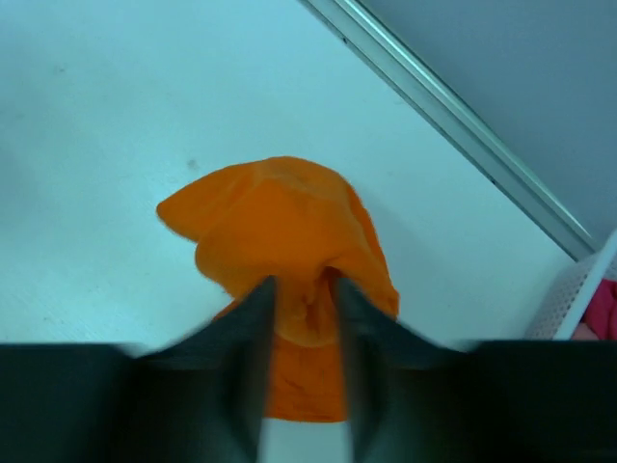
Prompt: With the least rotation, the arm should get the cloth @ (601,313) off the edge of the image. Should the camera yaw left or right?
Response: Left.

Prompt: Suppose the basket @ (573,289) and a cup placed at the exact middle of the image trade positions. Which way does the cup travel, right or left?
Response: Right.

